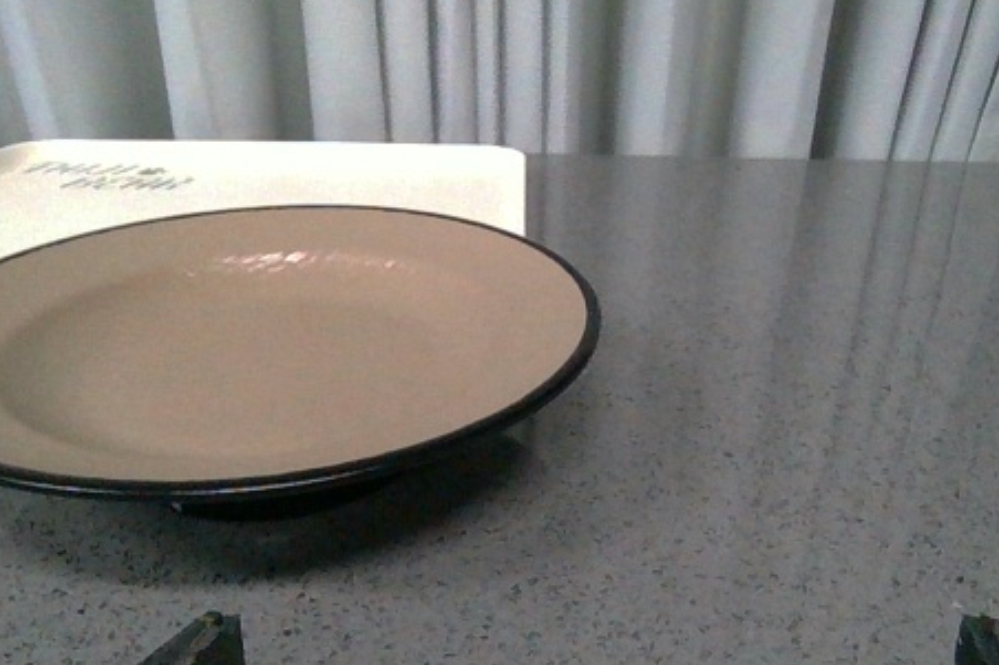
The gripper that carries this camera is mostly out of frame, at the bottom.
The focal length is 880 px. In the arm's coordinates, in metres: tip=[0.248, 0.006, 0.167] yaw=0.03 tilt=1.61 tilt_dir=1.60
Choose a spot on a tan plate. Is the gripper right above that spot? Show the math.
Tan plate: at (235, 354)
Going straight down, the gripper lands: below the picture
Offset right in the picture ~ -0.109 m
Offset up in the picture ~ 0.219 m
Picture right, in the arm's axes = (cos(yaw), sin(yaw)) = (cos(0.03), sin(0.03)) = (1.000, 0.030)
Picture up, in the arm's axes = (-sin(yaw), cos(yaw)) = (-0.030, 1.000)
Move = offset right * picture right + offset up * picture up = -0.109 * (1.000, 0.030) + 0.219 * (-0.030, 1.000) = (-0.116, 0.216) m
Goal = tip + move = (0.248, 0.006) + (-0.116, 0.216) = (0.132, 0.222) m
Distance to move = sqrt((-0.116)**2 + 0.216**2) = 0.245 m
Lined up (within 0.02 m)? 0.245 >= 0.02, so no
